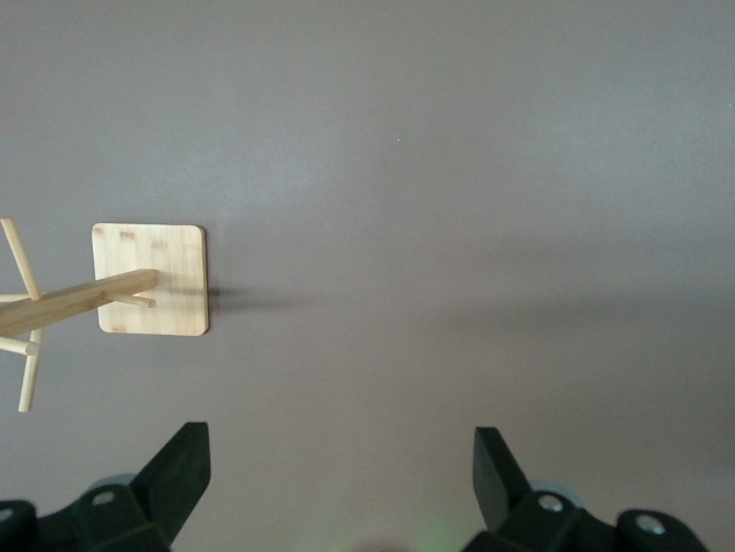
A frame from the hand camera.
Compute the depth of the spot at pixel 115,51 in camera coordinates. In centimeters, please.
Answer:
around 61.2 centimeters
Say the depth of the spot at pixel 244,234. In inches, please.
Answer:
around 25.2 inches
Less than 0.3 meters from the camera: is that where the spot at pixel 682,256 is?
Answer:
no
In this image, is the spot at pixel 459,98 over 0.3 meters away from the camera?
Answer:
yes
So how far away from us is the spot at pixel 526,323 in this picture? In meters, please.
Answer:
around 0.639 meters
